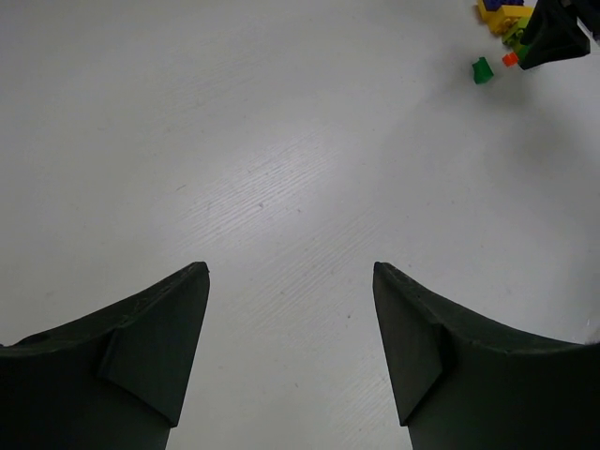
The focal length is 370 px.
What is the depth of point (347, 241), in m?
0.401
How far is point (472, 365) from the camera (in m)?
0.061
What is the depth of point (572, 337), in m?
0.442
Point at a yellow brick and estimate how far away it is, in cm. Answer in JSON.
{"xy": [502, 19], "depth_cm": 52.3}
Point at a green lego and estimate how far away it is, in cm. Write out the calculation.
Pixel: (482, 70)
Edge pixels: (476, 61), (486, 82)
Apparent size = √((486 − 476)² + (82 − 61)²) = 23 px
Real size ≈ 3.2 cm
Depth = focal length × real size ÷ apparent size = 370 × 3.2 ÷ 23 = 51.5 cm
